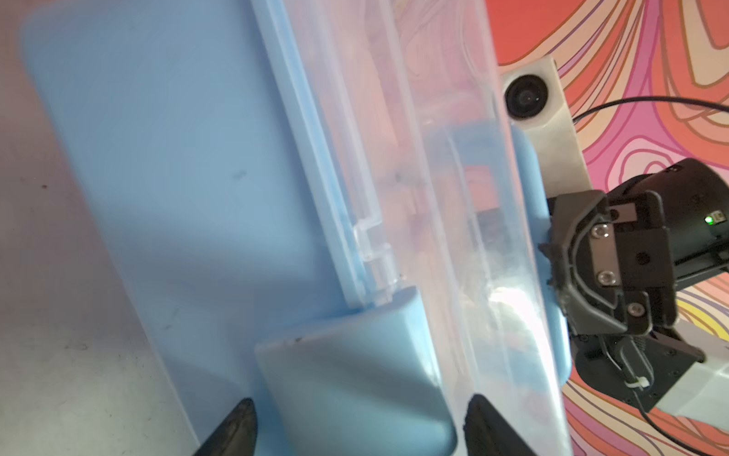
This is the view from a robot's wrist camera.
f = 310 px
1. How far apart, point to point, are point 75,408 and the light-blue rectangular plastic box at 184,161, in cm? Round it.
roughly 12 cm
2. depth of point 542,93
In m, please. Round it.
roughly 0.17 m
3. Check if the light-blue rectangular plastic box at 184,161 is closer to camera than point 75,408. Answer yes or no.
yes
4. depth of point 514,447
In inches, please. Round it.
roughly 3 in
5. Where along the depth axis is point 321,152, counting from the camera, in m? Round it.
roughly 0.08 m
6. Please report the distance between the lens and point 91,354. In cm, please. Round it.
roughly 13 cm
